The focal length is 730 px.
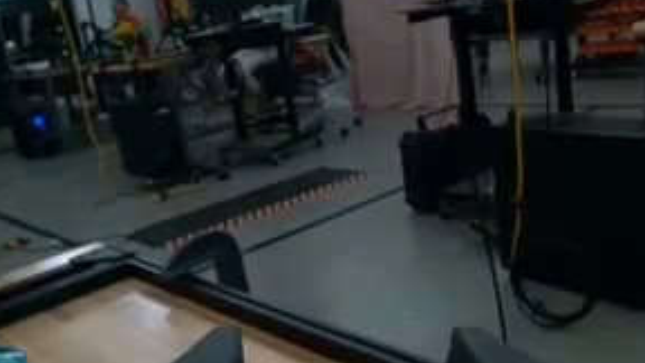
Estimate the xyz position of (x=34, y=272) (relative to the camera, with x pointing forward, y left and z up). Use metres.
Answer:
(0.842, 0.343, -0.108)

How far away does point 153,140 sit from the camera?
487.2cm

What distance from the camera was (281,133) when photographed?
5376 mm

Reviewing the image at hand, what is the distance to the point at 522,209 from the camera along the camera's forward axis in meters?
2.46

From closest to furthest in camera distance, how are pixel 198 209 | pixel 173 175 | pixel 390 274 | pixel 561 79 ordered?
1. pixel 390 274
2. pixel 561 79
3. pixel 198 209
4. pixel 173 175

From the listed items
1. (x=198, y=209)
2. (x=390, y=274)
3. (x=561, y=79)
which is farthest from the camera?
(x=198, y=209)

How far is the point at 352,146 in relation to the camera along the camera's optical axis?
496.8 cm

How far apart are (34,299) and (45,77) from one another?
5290 millimetres

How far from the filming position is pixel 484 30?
3104mm

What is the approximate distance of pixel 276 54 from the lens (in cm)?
515.7

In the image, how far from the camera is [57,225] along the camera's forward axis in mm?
4198

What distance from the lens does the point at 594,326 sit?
2183 mm

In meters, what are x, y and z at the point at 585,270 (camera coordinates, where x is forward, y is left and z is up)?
(2.341, -0.834, -0.284)

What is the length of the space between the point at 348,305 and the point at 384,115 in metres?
3.34

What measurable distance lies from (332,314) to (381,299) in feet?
0.63

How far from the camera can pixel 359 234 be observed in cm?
327.1

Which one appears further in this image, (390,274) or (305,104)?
(305,104)

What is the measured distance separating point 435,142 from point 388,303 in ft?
3.54

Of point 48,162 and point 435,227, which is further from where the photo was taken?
point 48,162

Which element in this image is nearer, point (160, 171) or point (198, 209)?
point (198, 209)

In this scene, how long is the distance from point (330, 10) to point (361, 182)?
2.08m

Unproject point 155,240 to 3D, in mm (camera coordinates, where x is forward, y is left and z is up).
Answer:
(3636, 848, -302)

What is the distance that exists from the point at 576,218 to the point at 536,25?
3.157 ft
